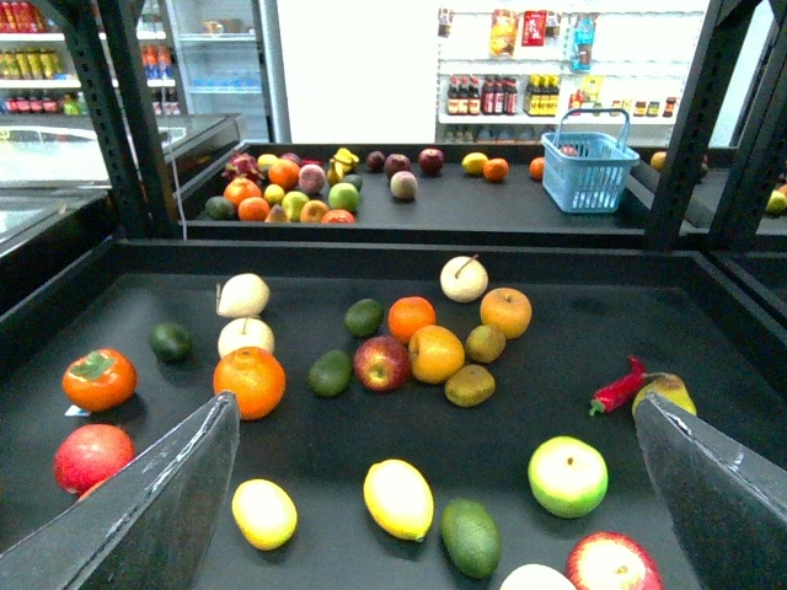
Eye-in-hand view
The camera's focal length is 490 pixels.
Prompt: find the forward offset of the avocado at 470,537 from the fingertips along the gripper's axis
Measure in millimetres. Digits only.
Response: 223

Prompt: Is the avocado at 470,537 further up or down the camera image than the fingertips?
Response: down

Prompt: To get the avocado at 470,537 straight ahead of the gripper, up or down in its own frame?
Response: down

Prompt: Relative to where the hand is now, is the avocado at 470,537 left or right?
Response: right

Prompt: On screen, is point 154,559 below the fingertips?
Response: yes

